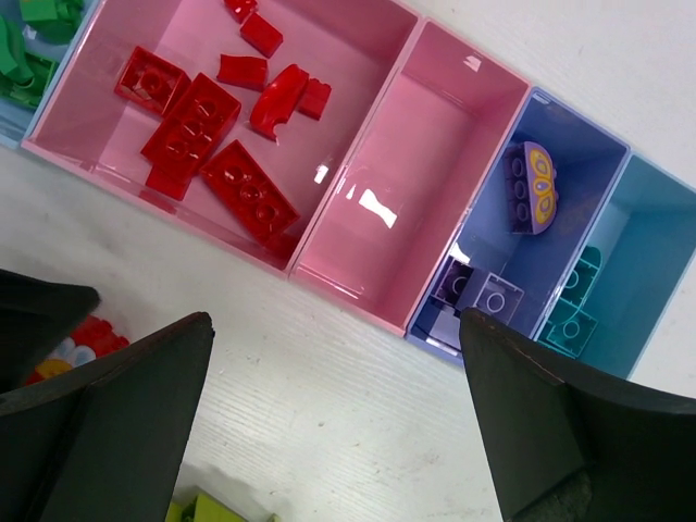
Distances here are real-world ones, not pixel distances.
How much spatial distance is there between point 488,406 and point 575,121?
0.21m

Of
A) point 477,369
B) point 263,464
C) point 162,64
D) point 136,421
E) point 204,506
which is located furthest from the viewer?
point 263,464

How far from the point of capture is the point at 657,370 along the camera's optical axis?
14.09 inches

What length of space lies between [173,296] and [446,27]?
0.794ft

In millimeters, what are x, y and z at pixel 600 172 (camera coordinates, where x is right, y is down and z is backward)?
(159, -58, -269)

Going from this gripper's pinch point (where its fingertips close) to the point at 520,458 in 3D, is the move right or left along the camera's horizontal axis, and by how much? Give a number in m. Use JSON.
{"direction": "right", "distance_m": 0.044}

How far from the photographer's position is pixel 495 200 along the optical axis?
0.32 metres

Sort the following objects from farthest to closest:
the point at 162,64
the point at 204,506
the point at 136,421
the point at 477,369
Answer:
the point at 204,506 → the point at 162,64 → the point at 477,369 → the point at 136,421

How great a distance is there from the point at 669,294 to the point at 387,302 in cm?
18.1

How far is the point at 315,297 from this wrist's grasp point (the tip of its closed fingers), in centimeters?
16.4

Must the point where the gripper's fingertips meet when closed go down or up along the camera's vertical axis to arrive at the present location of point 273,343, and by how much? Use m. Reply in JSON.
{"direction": "down", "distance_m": 0.038}

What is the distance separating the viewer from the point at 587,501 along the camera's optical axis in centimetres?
7.1

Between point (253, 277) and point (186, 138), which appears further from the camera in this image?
point (253, 277)

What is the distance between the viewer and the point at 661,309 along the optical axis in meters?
0.27

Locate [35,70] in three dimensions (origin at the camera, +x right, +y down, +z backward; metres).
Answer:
(-0.187, -0.115, -0.252)

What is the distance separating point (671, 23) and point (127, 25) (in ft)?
1.29

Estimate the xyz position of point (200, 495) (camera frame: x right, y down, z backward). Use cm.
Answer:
(-10.5, 16.3, -30.0)

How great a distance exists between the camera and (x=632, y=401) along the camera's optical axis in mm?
68

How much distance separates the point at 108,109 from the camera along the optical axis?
0.26 m

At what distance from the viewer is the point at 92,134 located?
262 millimetres

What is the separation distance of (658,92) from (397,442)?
34.4 centimetres

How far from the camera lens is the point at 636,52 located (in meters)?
0.33

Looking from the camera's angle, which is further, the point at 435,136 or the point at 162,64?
the point at 435,136

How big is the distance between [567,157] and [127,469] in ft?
1.01

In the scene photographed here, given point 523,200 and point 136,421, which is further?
point 523,200

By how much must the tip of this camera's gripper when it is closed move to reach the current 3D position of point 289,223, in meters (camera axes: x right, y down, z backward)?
(-0.034, -0.045, -0.129)

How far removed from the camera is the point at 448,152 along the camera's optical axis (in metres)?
0.31
